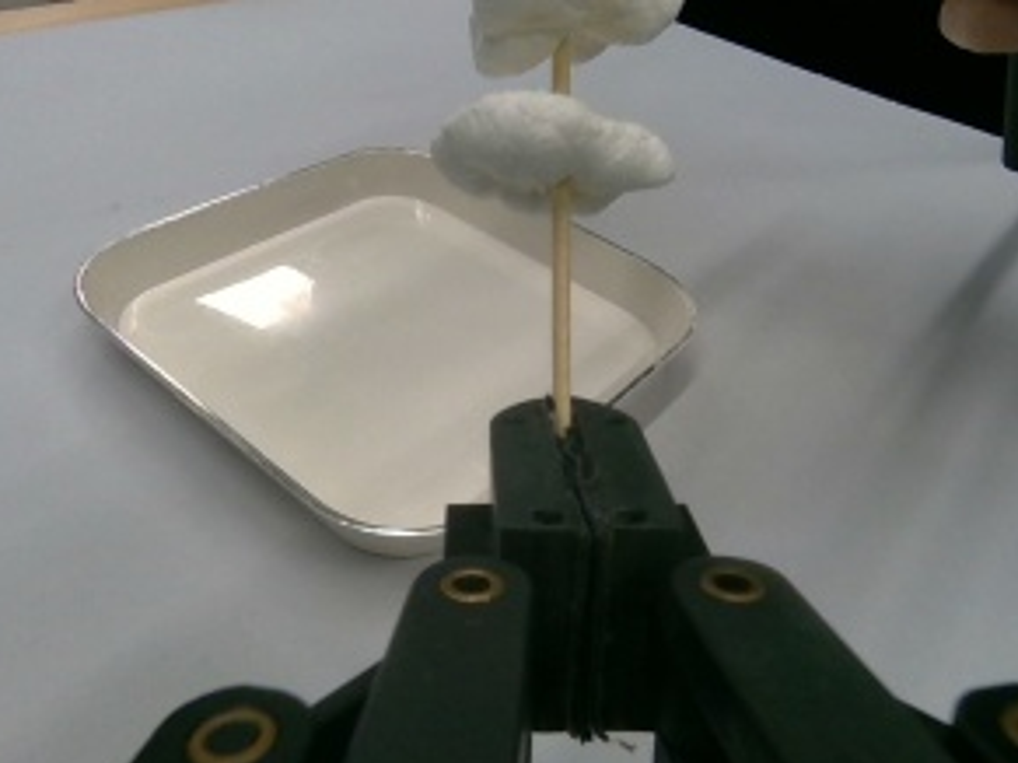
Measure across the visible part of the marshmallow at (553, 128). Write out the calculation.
Real span ≈ 1.2 cm
Endpoints: (550, 188), (556, 94)
Span in pixels = √((556 − 550)² + (188 − 94)²) = 94 px
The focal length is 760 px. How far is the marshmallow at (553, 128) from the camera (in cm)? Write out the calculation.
Distance = focal length × real span / span in pixels = 760 × 1.2 / 94 = 9.7 cm
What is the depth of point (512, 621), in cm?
6.7
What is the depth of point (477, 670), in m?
0.061
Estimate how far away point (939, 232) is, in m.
0.347
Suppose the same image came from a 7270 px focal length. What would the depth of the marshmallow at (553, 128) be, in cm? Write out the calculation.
Distance = focal length × real span / span in pixels = 7270 × 1.2 / 94 = 92.8 cm
